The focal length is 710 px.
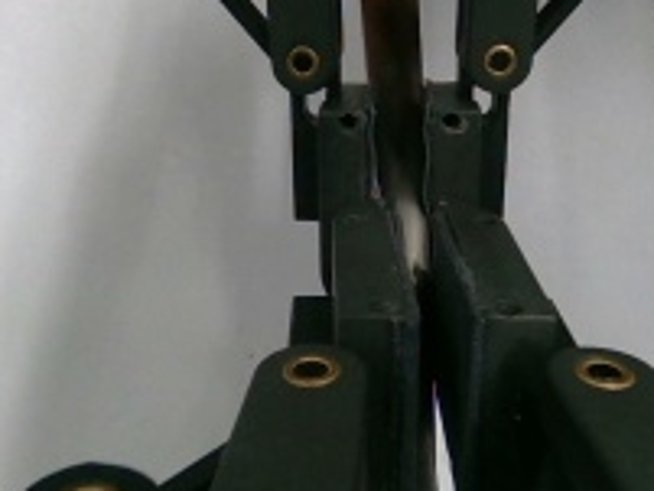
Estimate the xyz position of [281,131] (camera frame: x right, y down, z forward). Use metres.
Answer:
(-0.014, -0.035, 0.217)

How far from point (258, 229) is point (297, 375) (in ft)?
0.43

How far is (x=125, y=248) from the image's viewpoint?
202 millimetres

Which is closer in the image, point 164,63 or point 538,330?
point 538,330

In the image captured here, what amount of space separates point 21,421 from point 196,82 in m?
0.11

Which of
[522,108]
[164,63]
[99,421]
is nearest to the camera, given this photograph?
[99,421]

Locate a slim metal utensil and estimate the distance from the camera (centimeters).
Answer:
(398, 69), 11.4 centimeters

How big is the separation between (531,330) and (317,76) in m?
0.04

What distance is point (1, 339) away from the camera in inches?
7.54

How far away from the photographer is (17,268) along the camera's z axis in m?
0.20

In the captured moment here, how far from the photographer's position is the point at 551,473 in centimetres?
7.3

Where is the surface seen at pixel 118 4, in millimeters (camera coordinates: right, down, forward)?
(-73, -85, 248)

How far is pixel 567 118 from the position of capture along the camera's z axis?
0.691 feet

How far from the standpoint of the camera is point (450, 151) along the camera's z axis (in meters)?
0.10

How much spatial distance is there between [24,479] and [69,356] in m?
0.03

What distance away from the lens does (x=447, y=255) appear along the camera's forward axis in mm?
89

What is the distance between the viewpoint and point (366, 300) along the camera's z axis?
81 millimetres

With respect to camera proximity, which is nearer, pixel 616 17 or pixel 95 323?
pixel 95 323
